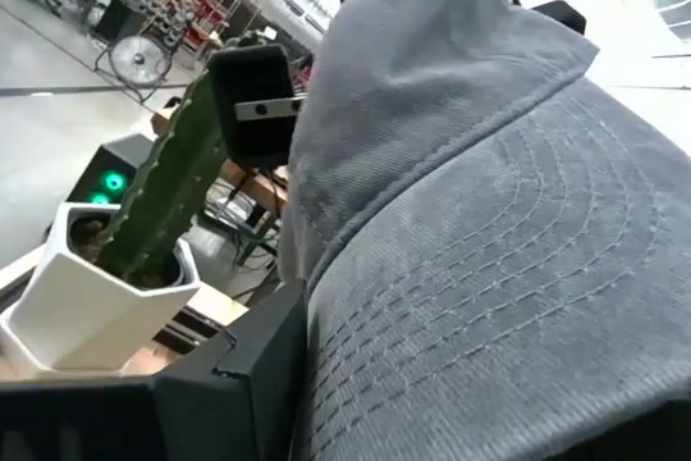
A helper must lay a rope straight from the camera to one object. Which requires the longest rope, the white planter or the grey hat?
the white planter
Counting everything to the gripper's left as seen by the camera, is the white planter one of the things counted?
yes
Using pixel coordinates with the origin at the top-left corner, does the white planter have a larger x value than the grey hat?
no
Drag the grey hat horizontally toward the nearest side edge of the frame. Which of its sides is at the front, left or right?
right
